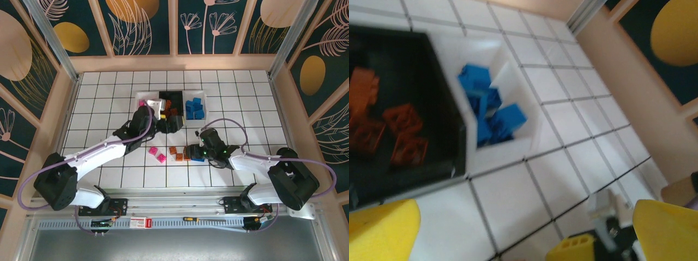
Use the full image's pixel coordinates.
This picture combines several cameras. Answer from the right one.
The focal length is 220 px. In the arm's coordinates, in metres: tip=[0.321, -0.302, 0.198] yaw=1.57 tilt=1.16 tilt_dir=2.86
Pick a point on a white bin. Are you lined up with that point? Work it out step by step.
White bin: pixel (512, 73)
Spot straight below the gripper: (430, 252)
Gap right in the image: about 0.050 m
Gap up in the image: about 0.237 m
Image right, in the arm's axes = (cos(yaw), sin(yaw)) = (cos(1.57), sin(1.57)) = (0.001, 1.000)
Image up, in the arm's axes = (-sin(yaw), cos(yaw)) = (-1.000, 0.001)
Move = gap right * image right + gap up * image up = 0.050 * (0.001, 1.000) + 0.237 * (-1.000, 0.001) = (-0.237, 0.050) m
Target = tip + move = (0.321, -0.302) + (-0.237, 0.050) = (0.084, -0.252) m
Length of the move = sqrt((-0.237)^2 + 0.050^2) = 0.242 m
Lined up (within 0.02 m)? 0.242 >= 0.02, so no
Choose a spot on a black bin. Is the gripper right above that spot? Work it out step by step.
Black bin: pixel (420, 70)
Spot straight below the gripper: (430, 252)
Gap right in the image: about -0.070 m
Gap up in the image: about 0.201 m
Image right, in the arm's axes = (cos(yaw), sin(yaw)) = (cos(1.57), sin(1.57)) = (0.001, 1.000)
Image up, in the arm's axes = (-sin(yaw), cos(yaw)) = (-1.000, 0.001)
Move = gap right * image right + gap up * image up = -0.070 * (0.001, 1.000) + 0.201 * (-1.000, 0.001) = (-0.201, -0.070) m
Target = tip + move = (0.321, -0.302) + (-0.201, -0.070) = (0.120, -0.372) m
Length of the move = sqrt((-0.201)^2 + (-0.070)^2) = 0.213 m
Lined up (within 0.02 m)? 0.213 >= 0.02, so no
